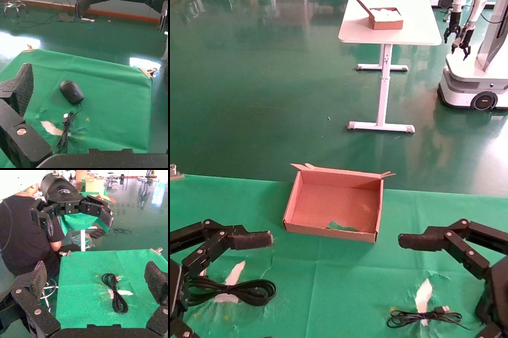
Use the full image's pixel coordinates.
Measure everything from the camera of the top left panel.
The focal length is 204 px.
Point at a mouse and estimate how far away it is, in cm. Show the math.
Pixel: (70, 91)
Opposite edges: (61, 82), (81, 101)
Size in the image = √((81 - 61)² + (101 - 82)²) = 28 px
Real size ≈ 9.3 cm
Distance = focal length · real size / size in the image = 204 · 9.3 / 28 = 67.8 cm
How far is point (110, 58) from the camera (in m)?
2.080
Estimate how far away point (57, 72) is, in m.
0.775
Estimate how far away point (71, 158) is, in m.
0.072
